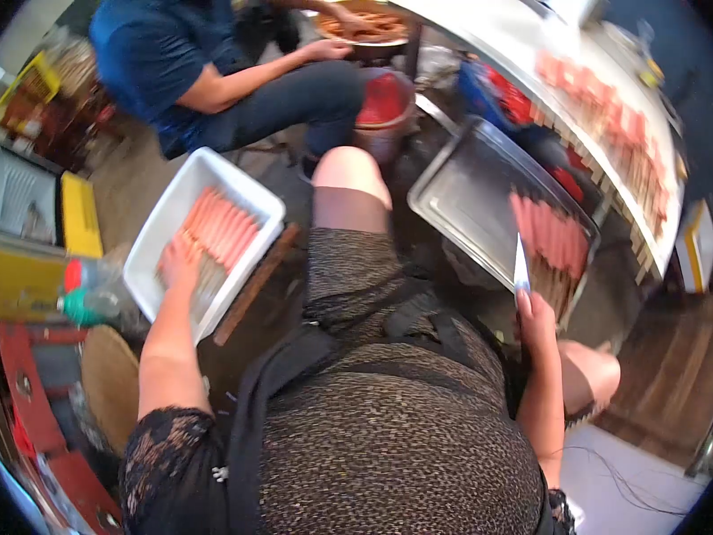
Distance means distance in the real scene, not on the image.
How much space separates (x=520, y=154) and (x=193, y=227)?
32.46 inches

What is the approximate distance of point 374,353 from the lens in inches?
11.61

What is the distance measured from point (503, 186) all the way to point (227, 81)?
659mm

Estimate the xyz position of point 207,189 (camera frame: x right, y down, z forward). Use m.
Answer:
(-0.345, -0.178, 0.551)

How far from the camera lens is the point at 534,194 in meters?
0.561

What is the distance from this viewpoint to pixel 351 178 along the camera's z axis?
0.418 meters

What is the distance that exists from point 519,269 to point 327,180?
1.166ft

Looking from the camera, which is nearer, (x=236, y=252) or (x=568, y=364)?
(x=568, y=364)

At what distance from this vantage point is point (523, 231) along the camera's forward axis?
0.547 m

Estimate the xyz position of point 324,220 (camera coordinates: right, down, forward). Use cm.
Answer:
(-5.1, -7.4, 42.9)

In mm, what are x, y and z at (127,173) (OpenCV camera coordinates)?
(-1484, -597, 1234)

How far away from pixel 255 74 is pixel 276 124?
0.442 feet

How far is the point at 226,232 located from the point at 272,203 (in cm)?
15.9

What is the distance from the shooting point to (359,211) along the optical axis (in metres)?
0.430

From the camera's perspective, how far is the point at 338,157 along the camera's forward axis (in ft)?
1.390

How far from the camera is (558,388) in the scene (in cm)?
31.1

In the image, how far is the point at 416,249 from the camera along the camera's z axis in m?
0.818

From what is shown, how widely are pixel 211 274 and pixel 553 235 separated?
31.00 inches

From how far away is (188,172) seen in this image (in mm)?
485
